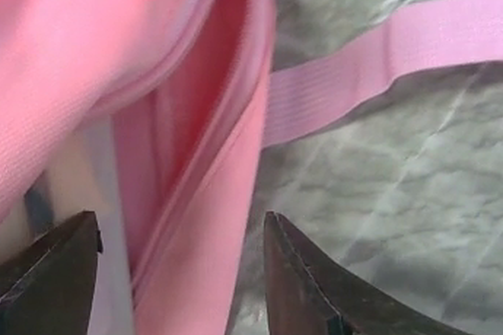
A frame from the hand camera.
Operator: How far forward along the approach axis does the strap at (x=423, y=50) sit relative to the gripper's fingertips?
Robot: 6.3 cm
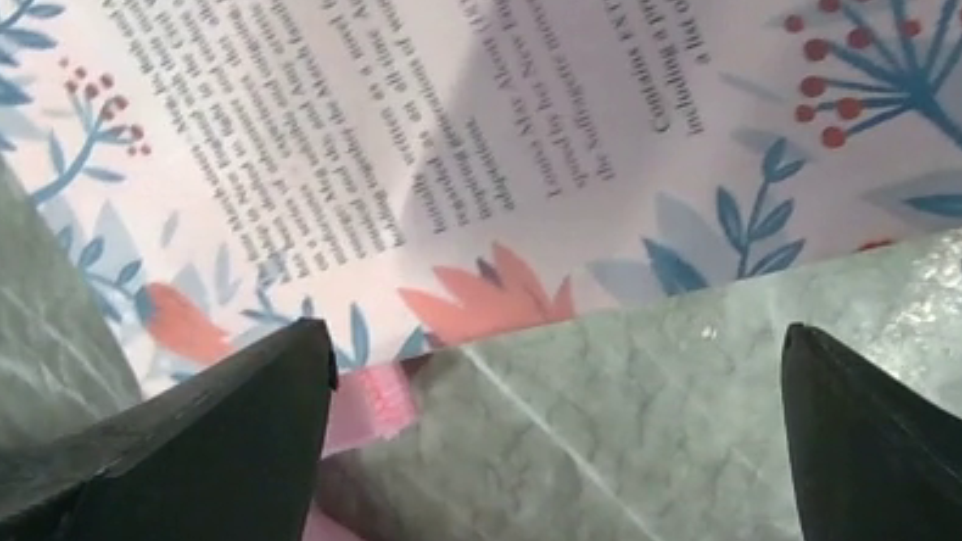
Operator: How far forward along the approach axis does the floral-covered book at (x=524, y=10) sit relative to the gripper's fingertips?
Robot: 3.3 cm
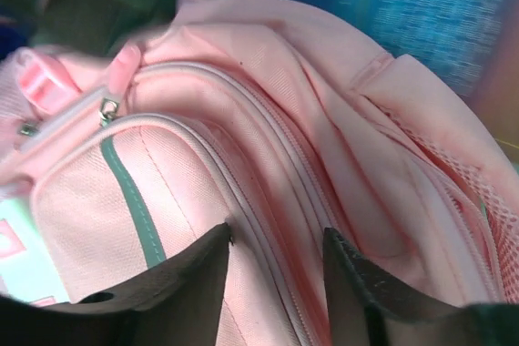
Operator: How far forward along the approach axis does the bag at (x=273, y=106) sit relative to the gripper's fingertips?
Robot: 4.2 cm
